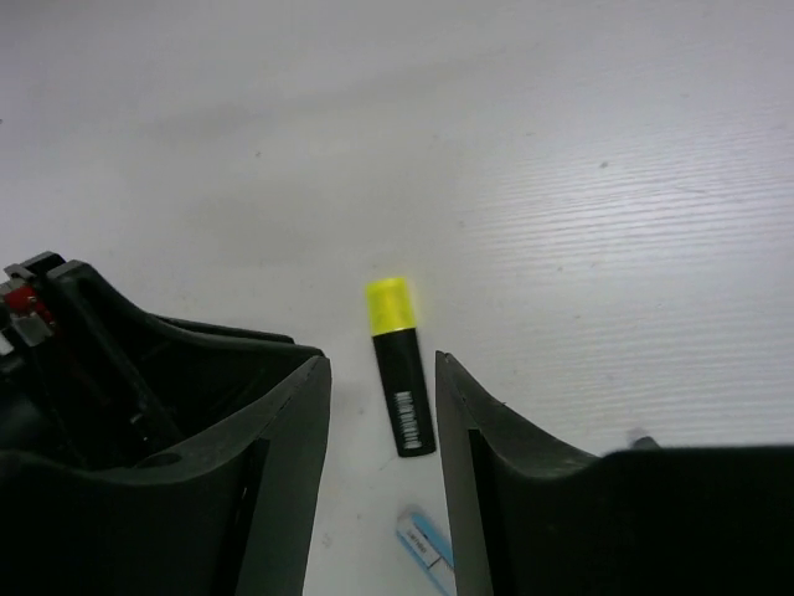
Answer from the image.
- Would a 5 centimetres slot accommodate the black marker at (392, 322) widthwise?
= Yes.
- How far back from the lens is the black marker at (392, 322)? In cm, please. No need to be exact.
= 29
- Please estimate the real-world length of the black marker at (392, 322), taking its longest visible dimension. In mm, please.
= 105
